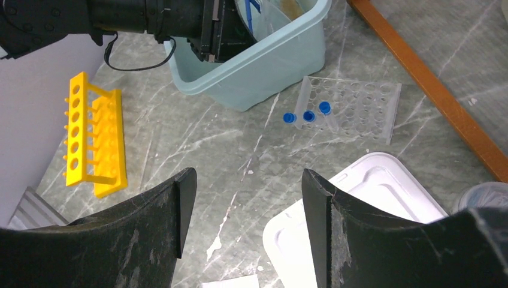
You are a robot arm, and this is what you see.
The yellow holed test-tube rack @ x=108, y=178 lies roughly 44.9 cm from the fingertips.
